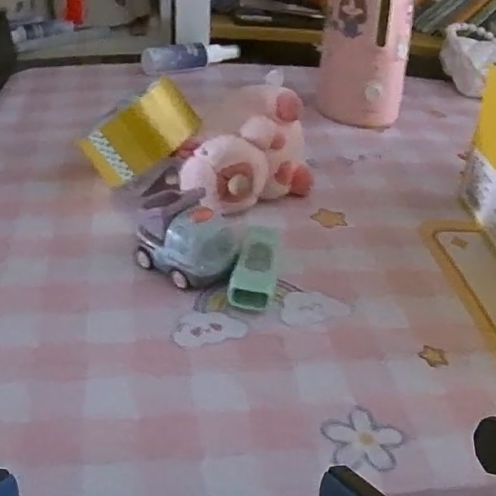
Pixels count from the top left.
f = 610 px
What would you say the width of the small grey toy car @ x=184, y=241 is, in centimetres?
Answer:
Looks like 6.0 cm.
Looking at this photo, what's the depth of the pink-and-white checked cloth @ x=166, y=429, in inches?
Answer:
Estimated at 11.0 in.
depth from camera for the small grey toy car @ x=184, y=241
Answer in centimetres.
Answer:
33.9 cm.
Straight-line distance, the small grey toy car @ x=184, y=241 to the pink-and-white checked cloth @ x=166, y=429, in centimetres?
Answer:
Around 11.3 cm.
